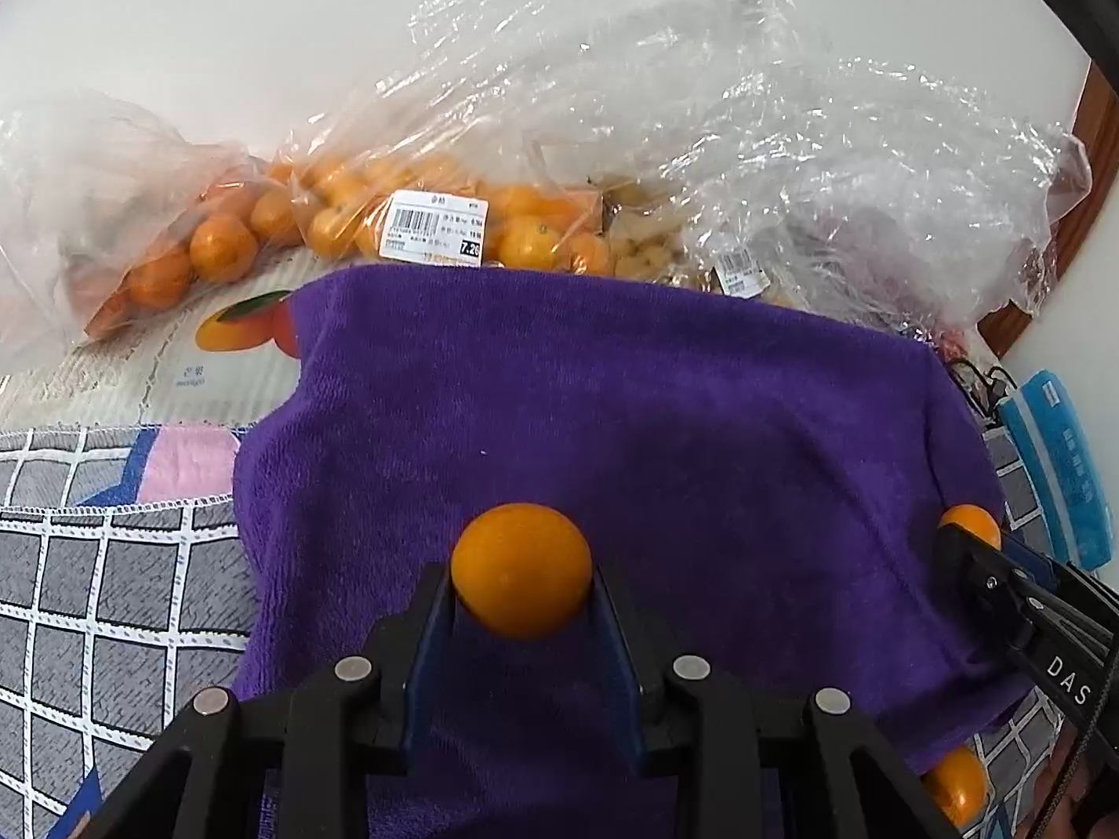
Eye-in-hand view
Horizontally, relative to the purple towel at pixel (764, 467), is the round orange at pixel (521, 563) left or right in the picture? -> Left.
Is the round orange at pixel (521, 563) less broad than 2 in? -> Yes.
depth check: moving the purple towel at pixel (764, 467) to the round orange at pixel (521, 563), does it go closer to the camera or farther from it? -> Closer.
